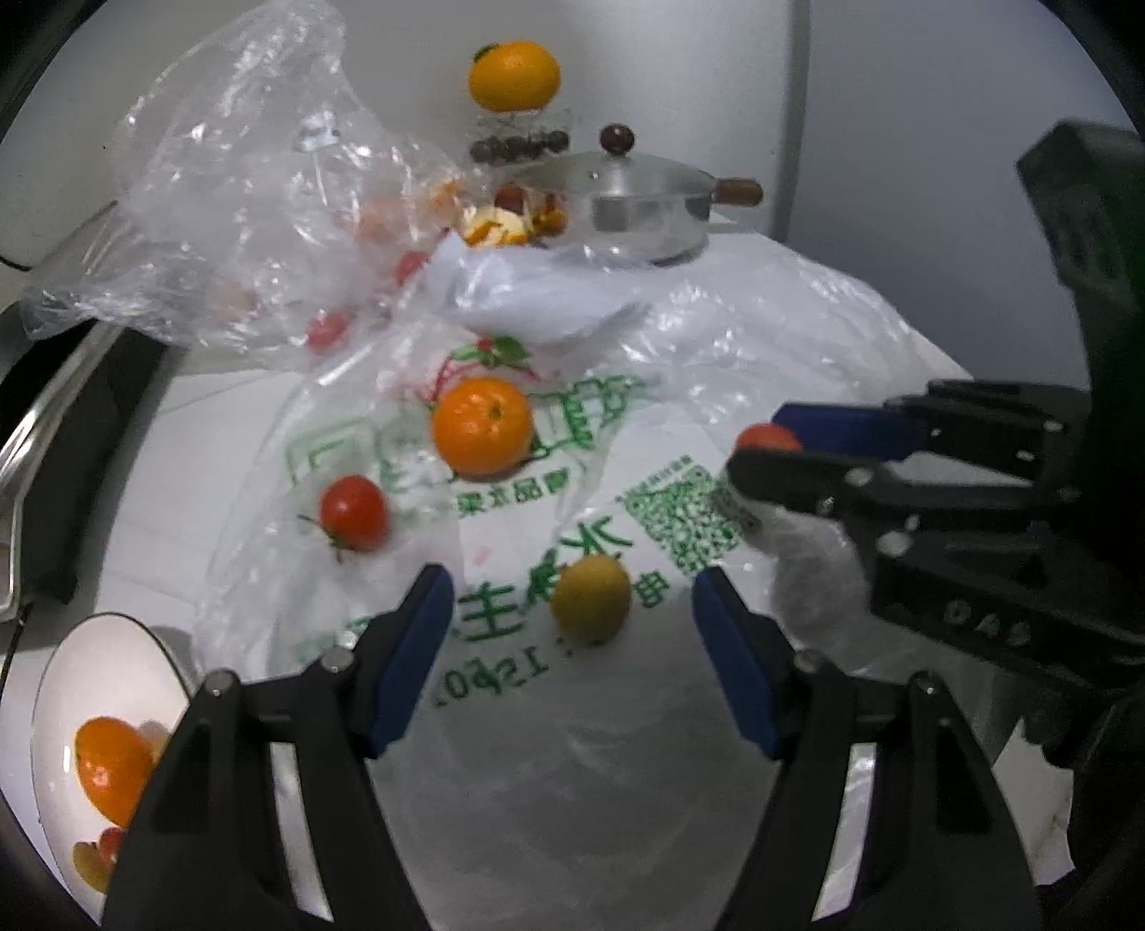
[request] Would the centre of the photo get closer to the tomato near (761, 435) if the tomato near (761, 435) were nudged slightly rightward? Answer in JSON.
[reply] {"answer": "no"}
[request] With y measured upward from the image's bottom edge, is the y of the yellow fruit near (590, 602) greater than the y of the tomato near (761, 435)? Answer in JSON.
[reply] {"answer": "no"}
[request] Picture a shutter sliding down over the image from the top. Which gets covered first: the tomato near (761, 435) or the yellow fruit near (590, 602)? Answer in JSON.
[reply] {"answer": "the tomato"}
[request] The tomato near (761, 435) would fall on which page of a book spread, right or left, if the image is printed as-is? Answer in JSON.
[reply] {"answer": "right"}
